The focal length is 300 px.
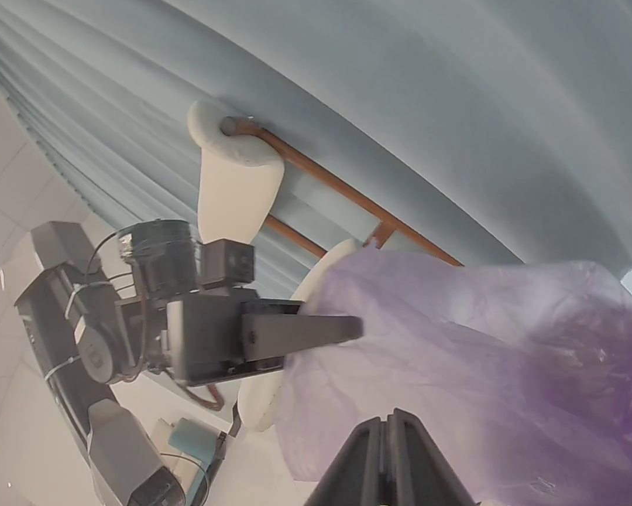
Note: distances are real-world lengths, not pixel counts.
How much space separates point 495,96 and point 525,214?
0.534 ft

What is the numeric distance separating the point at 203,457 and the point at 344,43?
3660mm

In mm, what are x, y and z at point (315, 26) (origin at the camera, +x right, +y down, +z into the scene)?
(-13, -263, 316)

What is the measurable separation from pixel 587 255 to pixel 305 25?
1.679ft

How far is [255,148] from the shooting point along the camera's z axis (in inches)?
18.74

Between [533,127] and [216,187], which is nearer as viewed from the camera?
[533,127]

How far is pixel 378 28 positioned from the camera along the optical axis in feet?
0.990

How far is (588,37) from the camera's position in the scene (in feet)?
0.466

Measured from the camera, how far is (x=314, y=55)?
32.9 centimetres

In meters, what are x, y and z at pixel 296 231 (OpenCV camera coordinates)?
(-0.048, -0.052, 0.760)

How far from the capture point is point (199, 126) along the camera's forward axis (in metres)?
0.427

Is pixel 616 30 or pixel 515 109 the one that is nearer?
pixel 616 30

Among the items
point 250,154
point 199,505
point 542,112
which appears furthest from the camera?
point 199,505

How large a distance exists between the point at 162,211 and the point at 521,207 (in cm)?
103.6

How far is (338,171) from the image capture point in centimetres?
50.0

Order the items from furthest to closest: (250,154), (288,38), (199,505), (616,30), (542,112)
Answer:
(199,505) > (250,154) > (288,38) > (542,112) > (616,30)

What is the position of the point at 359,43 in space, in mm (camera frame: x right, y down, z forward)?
(38, -242, 313)

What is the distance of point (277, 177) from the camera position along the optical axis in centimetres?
61.0

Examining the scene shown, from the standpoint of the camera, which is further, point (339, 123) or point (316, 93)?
point (339, 123)

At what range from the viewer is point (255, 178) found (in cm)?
59.0

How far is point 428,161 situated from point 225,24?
1.027ft

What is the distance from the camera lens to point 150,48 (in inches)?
19.20

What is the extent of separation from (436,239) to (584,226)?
24.1cm
